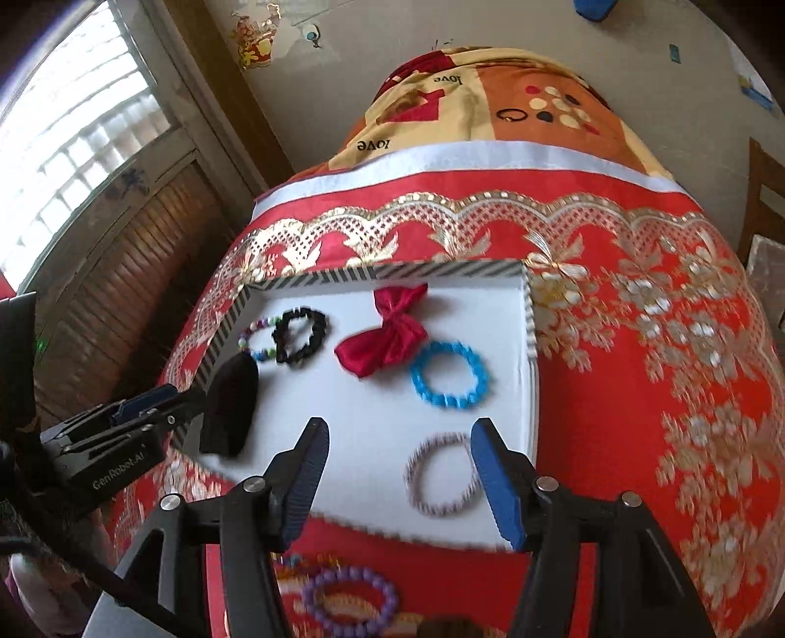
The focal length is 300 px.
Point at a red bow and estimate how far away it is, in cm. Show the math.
Pixel: (369, 351)
Edge pixels: (358, 376), (421, 284)
Size in pixels = √((421 − 358)² + (376 − 284)²) = 112 px
Actual size ≈ 9.8 cm
Depth = focal length × actual size / size in pixels = 300 × 9.8 / 112 = 26.2 cm
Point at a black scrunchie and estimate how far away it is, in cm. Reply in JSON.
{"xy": [320, 322], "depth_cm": 30.5}
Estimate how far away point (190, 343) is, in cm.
38.9
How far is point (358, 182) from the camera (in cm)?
39.0
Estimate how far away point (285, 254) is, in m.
0.403
